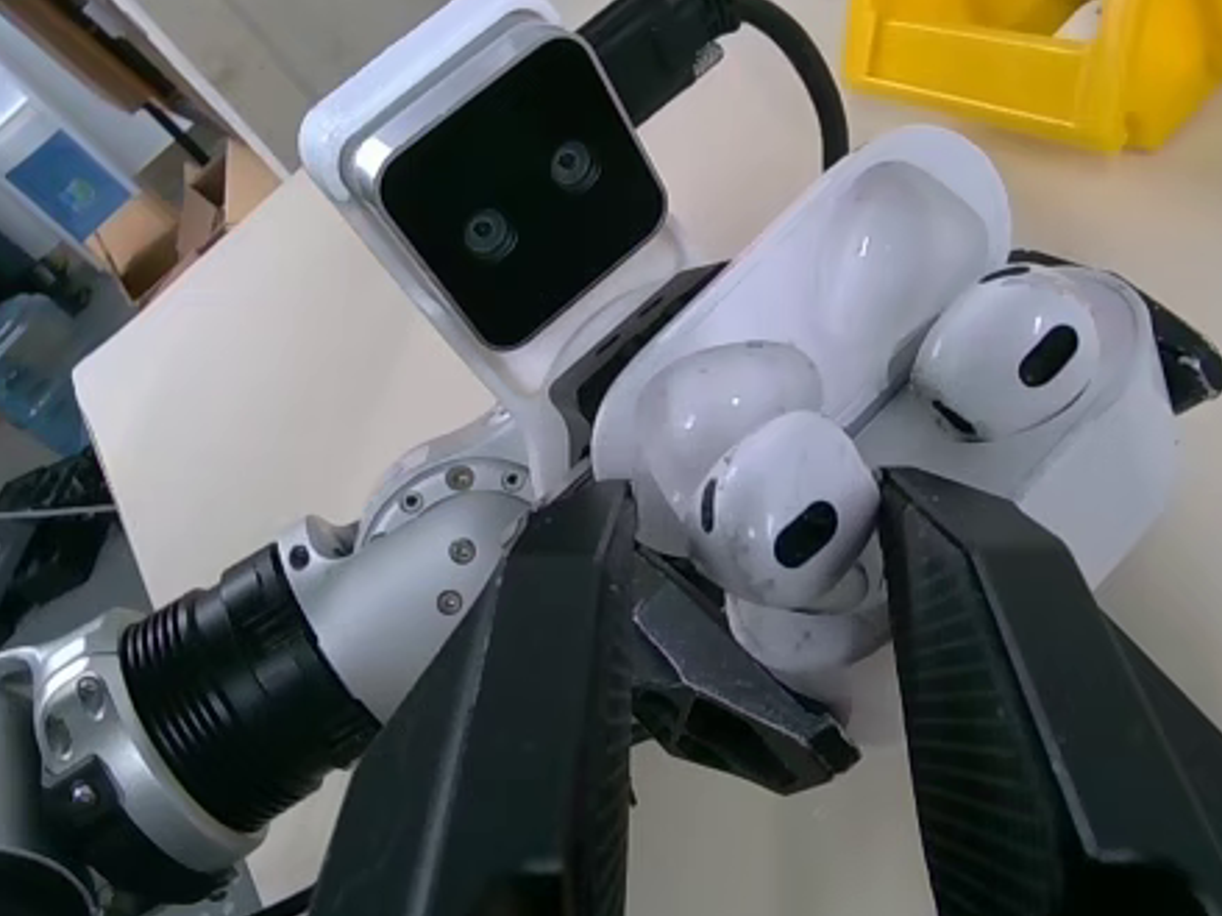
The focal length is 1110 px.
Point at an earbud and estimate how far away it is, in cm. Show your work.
Pixel: (1011, 354)
Opposite edges: (937, 411), (1082, 298)
Size in pixels = √((1082 - 937)² + (411 - 298)²) = 184 px
Real size ≈ 1.8 cm
Depth = focal length · real size / size in pixels = 1110 · 1.8 / 184 = 10.9 cm
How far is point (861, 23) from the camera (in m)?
0.368
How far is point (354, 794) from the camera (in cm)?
6.3
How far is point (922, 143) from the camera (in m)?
0.119
